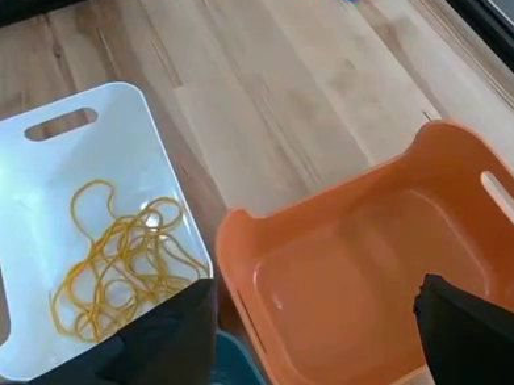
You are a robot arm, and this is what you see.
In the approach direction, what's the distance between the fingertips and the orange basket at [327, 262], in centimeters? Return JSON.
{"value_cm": 22.0}
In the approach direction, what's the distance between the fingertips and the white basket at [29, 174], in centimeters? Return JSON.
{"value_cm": 25.6}
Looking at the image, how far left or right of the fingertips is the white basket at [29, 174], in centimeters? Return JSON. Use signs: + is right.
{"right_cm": -22.7}
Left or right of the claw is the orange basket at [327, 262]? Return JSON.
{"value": "right"}
